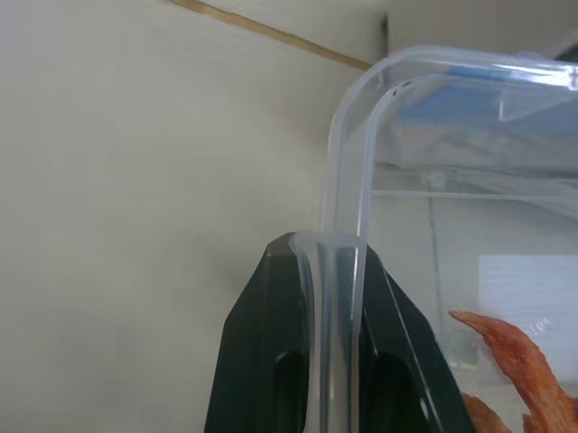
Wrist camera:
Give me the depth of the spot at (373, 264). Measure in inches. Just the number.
3.0
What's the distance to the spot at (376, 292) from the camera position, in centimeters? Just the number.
7.0
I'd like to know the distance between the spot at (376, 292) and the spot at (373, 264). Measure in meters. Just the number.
0.008
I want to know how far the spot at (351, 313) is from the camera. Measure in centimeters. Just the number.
6.8
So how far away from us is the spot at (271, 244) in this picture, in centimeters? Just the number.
8.3
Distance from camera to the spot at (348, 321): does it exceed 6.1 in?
no
